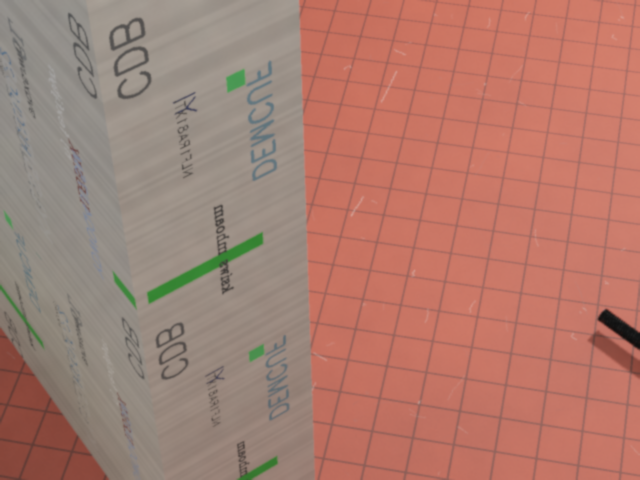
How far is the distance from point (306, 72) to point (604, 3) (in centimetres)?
14.2

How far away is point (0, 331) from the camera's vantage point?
23.77 inches

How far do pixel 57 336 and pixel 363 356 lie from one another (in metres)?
0.125

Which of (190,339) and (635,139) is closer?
(190,339)

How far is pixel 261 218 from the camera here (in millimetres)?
429

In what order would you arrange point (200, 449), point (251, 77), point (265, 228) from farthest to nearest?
point (200, 449) → point (265, 228) → point (251, 77)

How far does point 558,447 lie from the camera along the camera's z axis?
0.566 metres

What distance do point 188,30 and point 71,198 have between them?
0.081 m

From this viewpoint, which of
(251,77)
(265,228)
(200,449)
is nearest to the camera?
(251,77)

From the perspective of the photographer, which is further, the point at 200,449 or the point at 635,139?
the point at 635,139

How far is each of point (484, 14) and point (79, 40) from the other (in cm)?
38.6

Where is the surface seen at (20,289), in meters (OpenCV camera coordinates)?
(-0.102, 0.017, 0.540)

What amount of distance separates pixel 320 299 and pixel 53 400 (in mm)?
108

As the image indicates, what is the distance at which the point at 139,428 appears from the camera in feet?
1.585

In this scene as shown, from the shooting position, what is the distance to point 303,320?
0.474 m

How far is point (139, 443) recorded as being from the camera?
49.3cm

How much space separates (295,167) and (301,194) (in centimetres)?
1.2

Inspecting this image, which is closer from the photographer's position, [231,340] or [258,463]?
[231,340]

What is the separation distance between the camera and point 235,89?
389 millimetres

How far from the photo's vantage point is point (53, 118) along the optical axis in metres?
0.407

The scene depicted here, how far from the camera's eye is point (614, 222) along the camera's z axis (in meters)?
0.635

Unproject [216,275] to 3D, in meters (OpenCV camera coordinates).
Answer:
(-0.028, 0.010, 0.434)

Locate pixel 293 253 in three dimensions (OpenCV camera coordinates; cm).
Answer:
(-0.7, 0.4, 44.9)
